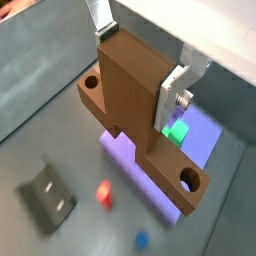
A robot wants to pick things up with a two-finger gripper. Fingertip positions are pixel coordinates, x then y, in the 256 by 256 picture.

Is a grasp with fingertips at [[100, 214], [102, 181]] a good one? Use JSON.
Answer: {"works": true}

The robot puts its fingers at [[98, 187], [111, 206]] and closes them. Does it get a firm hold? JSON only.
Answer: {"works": true}

